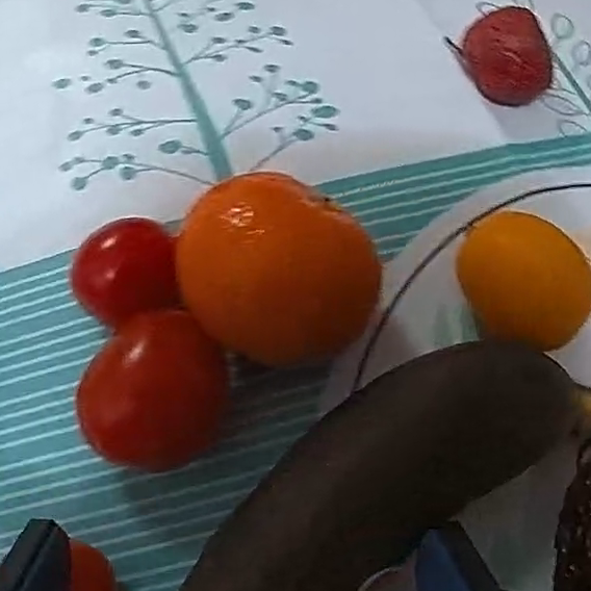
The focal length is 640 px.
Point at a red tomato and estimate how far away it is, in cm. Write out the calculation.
Pixel: (155, 391)
Edges: (98, 453), (211, 340)
Size in the image = √((211 - 98)² + (453 - 340)²) = 160 px
Real size ≈ 3.4 cm
Distance = focal length · real size / size in the image = 640 · 3.4 / 160 = 13.6 cm
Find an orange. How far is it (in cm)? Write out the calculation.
Pixel: (277, 270)
Edges: (185, 221), (367, 321)
Size in the image = √((367 - 185)² + (321 - 221)²) = 208 px
Real size ≈ 4.4 cm
Distance = focal length · real size / size in the image = 640 · 4.4 / 208 = 13.5 cm
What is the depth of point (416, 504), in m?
0.119
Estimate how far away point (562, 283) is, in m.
0.135
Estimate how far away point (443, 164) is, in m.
0.172
